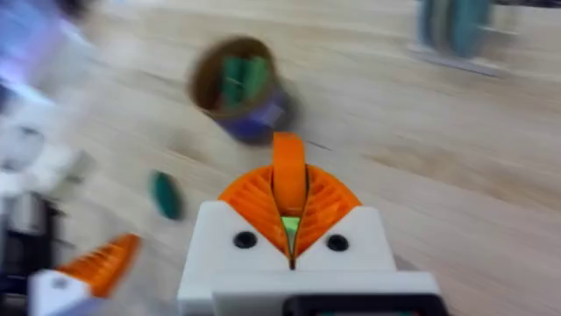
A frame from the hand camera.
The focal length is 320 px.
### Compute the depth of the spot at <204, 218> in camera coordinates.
5.8 inches

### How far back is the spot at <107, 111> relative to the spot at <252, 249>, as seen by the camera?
21.0 inches

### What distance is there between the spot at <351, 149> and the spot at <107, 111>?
20.3 inches

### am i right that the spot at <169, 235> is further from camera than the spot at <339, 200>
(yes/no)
yes

